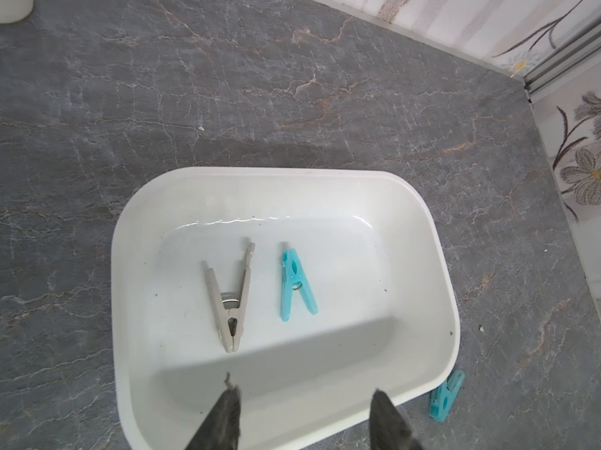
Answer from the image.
| claw alignment to the box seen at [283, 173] | 1.3 centimeters left, 2.6 centimeters up |
| jaw tips to the box forward along the tool axis | 14.5 centimeters |
